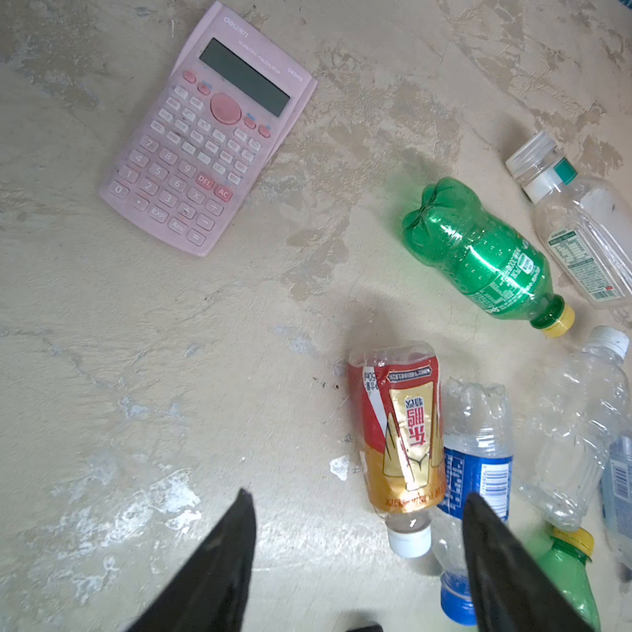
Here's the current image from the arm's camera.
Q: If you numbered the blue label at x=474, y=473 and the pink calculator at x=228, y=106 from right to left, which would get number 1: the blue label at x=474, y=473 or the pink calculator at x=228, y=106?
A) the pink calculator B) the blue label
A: B
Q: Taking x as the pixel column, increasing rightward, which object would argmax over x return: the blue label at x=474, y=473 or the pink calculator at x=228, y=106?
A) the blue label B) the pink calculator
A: A
